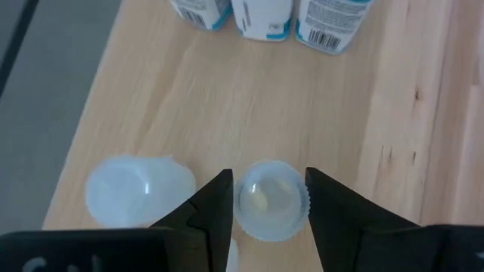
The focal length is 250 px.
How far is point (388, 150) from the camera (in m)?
0.293
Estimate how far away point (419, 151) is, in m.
0.289
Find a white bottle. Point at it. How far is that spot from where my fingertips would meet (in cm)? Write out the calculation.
Where the fingertips would meet: pixel (267, 181), depth ≈ 11.0 cm
White bottle: pixel (330, 19), depth ≈ 13.3 cm
Forward = object depth − fingertip depth = 13.3 − 11.0 = 2.3 cm
Right of the fingertips ≈ 3.7 cm
Down from the fingertips ≈ -8.5 cm
Straight-line distance = √(forward² + right² + down²) = √(2.3² + 3.7² + (-8.5)²) = 9.6 cm
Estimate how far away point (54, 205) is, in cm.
16.7
